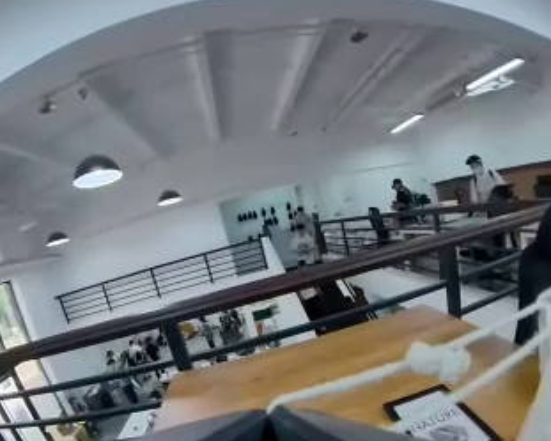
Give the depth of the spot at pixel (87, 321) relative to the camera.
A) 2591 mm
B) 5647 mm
B
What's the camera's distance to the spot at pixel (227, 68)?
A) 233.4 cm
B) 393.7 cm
B
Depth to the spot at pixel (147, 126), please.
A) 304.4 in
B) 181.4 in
B
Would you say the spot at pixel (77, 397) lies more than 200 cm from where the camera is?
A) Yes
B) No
A
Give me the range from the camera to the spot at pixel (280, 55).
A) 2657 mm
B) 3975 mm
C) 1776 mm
B
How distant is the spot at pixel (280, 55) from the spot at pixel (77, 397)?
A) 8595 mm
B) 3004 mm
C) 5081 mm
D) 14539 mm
A
